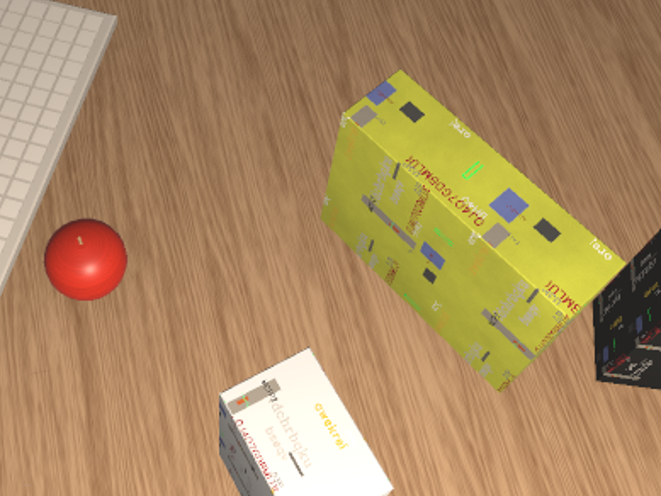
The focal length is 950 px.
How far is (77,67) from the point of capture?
85.2 cm

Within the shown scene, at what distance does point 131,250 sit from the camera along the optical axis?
799mm

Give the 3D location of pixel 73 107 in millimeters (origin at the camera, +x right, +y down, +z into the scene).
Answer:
(-233, -127, 837)

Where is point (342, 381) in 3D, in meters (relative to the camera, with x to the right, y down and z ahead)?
(0.008, 0.107, 0.772)

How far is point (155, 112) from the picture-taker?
860 millimetres

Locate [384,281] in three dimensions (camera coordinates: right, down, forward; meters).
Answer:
(0.045, 0.027, 0.811)

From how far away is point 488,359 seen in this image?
75.7 cm

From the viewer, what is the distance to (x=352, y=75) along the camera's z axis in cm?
89.9

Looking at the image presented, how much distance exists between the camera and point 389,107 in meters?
0.683

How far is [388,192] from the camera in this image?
70.4 centimetres

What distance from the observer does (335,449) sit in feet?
1.900

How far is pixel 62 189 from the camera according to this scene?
81.7cm

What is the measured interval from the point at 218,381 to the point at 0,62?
0.366 meters
